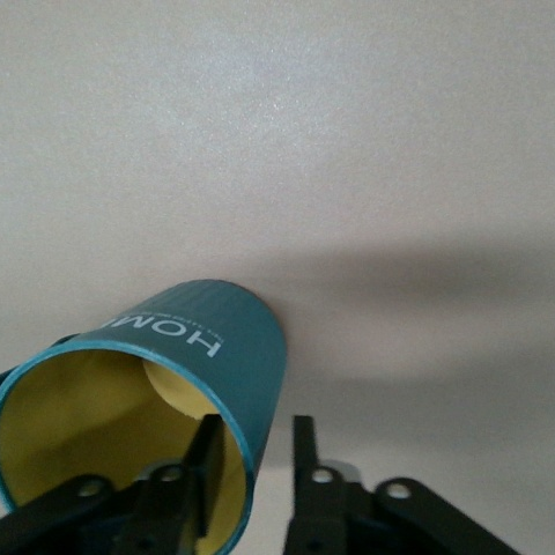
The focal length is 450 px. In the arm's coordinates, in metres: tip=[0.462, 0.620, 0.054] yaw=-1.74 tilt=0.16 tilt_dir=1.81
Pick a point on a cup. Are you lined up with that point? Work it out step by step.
Cup: at (113, 399)
Where the gripper would land: (260, 442)
Error right in the image ≈ -0.071 m
Error up in the image ≈ 0.001 m
Image right, in the arm's axes = (cos(yaw), sin(yaw)) = (cos(-1.74), sin(-1.74)) = (-0.168, -0.986)
Image up, in the arm's axes = (-sin(yaw), cos(yaw)) = (0.986, -0.168)
Move = error right · image right + error up · image up = -0.071 · (-0.168, -0.986) + 0.001 · (0.986, -0.168) = (0.013, 0.070) m
Goal = tip + move = (0.462, 0.620) + (0.013, 0.070) = (0.475, 0.690) m
Length of the move = √(0.013² + 0.070²) = 0.071 m
Lined up (within 0.02 m)? 0.071 ≥ 0.02, so no
